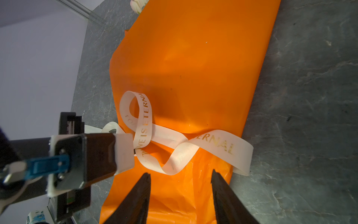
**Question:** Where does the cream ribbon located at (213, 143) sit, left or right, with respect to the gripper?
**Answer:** right

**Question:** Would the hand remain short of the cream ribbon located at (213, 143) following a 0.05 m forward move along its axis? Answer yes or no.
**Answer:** No.

